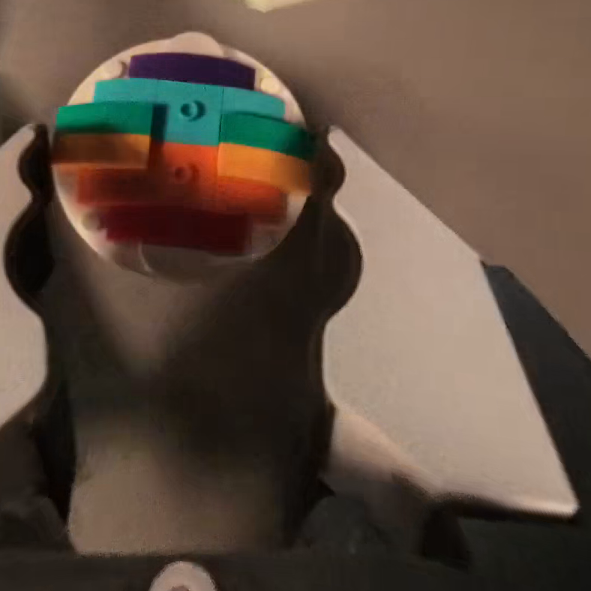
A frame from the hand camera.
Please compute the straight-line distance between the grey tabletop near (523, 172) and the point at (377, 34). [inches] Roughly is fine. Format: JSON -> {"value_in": 3}
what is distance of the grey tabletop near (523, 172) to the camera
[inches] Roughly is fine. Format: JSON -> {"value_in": 8}
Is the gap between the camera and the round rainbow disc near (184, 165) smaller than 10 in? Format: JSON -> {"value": true}
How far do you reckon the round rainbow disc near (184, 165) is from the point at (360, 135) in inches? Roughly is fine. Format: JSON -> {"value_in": 3}
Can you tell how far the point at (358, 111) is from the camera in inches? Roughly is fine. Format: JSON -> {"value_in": 8}
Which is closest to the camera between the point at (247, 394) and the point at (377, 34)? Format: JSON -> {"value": "point at (247, 394)"}
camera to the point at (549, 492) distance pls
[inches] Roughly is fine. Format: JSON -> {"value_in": 3}
